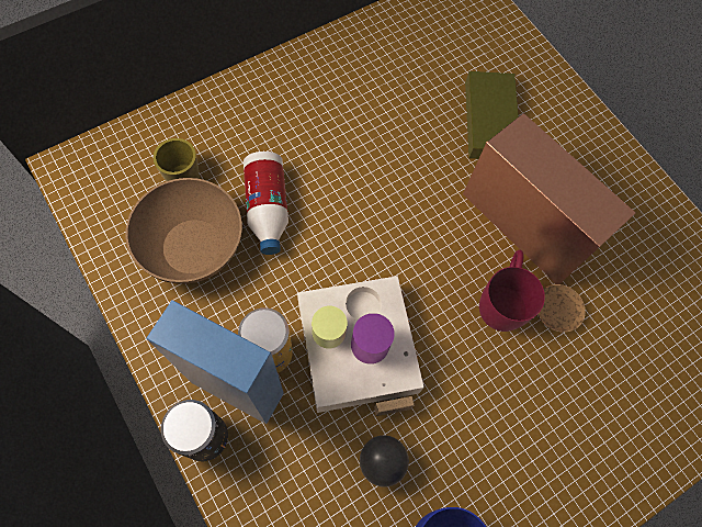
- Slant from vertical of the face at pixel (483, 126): 90°
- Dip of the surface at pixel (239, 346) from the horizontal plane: 0°
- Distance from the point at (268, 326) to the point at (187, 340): 0.160 meters
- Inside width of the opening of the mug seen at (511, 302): 0.081 meters
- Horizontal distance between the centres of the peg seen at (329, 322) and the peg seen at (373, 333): 0.062 meters
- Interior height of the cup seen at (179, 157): 0.063 meters
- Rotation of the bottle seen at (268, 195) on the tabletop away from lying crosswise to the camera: 83°
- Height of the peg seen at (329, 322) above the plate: 0.047 meters
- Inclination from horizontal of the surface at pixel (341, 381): 0°
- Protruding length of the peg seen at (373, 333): 0.064 meters
